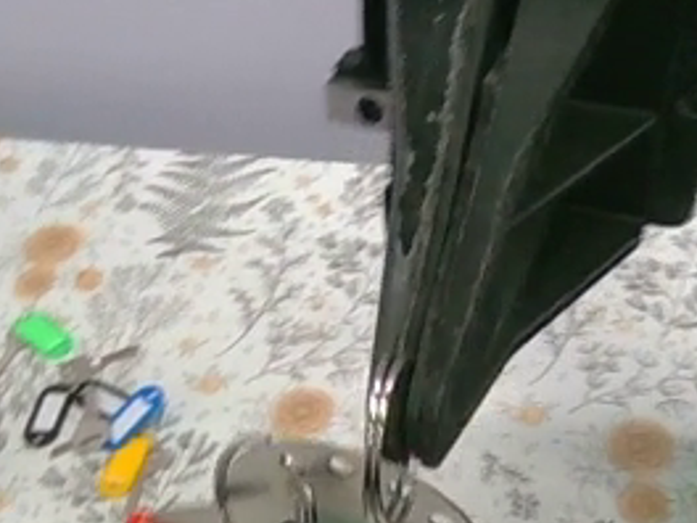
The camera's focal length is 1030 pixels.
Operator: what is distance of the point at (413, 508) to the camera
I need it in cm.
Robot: 14.8 centimeters
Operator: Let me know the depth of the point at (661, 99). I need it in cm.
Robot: 18.2 centimeters
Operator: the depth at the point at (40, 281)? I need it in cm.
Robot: 75.5 centimeters
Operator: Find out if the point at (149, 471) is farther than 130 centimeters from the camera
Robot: no
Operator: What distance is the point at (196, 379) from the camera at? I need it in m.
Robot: 0.660 meters
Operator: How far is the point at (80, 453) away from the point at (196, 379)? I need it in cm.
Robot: 8.4 centimeters
